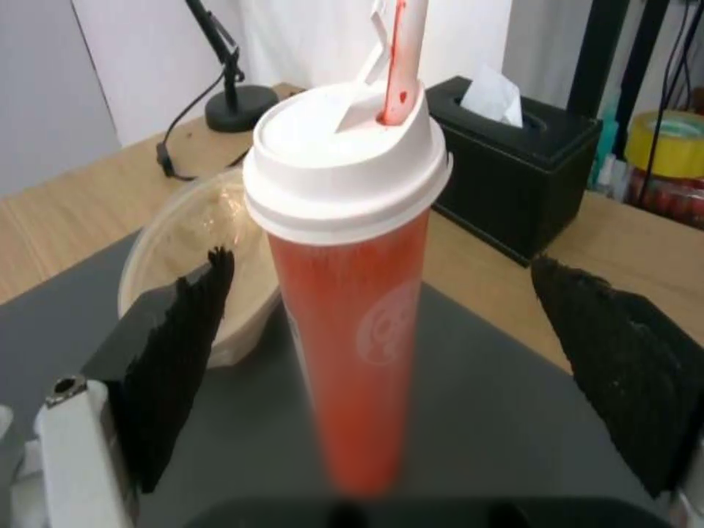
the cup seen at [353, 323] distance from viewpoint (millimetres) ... 155
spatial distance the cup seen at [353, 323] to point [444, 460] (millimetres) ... 151
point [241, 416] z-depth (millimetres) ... 287
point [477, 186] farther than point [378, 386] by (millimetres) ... 228
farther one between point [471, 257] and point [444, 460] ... point [471, 257]
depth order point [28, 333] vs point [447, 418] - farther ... point [28, 333]
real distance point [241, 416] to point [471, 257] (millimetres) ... 277
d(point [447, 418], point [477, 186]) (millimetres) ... 216
